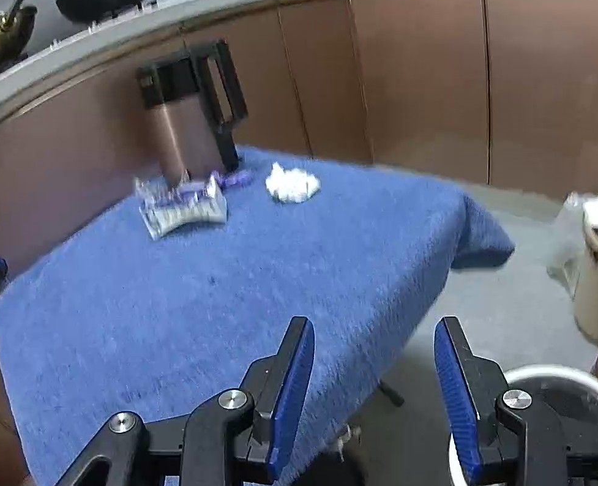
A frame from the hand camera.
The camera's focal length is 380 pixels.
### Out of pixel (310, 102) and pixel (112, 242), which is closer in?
Pixel (112, 242).

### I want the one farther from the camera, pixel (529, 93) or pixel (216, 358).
Pixel (529, 93) lies farther out.

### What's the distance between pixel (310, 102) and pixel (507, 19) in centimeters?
Roughly 60.2 centimeters.

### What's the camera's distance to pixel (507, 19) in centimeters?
Pixel (507, 19) sits about 72.9 centimeters away.

